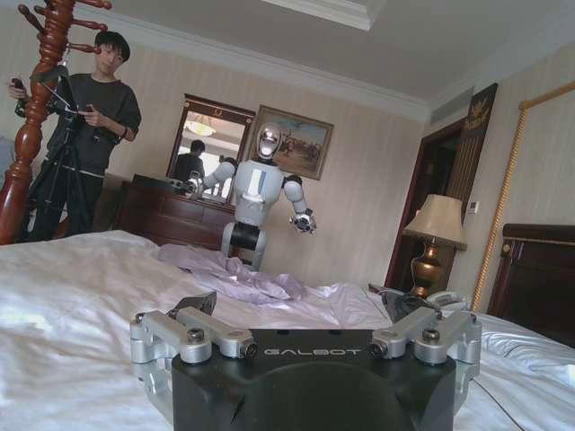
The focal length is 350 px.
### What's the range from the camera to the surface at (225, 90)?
about 3.66 meters

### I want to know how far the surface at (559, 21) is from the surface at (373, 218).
about 2.15 meters

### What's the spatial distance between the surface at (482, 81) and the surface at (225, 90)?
about 2.38 meters

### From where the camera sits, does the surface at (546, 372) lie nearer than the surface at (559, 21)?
yep

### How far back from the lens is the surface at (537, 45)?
about 2.24 meters

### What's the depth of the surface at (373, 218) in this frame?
about 3.74 meters

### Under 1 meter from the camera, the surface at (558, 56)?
nope

